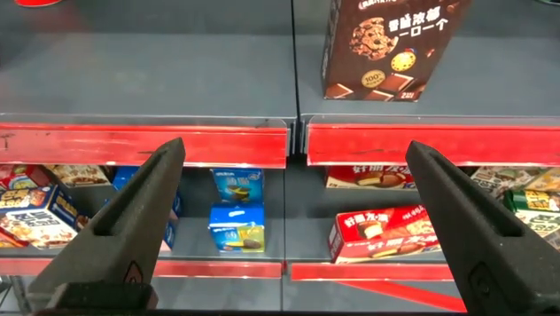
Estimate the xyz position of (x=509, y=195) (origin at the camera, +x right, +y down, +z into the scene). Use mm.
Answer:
(448, 74, 565)

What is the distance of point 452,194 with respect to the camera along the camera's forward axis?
0.309ft

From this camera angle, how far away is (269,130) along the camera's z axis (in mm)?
270

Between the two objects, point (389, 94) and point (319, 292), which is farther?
point (319, 292)

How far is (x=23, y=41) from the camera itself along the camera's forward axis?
0.35 m

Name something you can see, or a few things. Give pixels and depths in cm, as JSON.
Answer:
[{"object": "red carton", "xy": [384, 233], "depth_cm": 52.9}]

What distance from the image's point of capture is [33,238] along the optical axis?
570mm

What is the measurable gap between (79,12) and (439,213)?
48.7 cm

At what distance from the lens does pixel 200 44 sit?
34.3 cm

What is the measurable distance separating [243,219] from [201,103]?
0.950 feet

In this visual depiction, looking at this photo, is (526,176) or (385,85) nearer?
(385,85)

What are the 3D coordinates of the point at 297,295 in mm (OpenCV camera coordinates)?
(47, 376, 792)

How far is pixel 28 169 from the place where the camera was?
62.0cm

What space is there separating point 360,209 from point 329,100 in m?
0.45

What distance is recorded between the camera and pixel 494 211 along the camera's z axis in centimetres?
8.5

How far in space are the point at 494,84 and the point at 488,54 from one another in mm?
55

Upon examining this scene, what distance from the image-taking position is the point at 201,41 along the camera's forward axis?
34.7 cm

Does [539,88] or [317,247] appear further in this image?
[317,247]
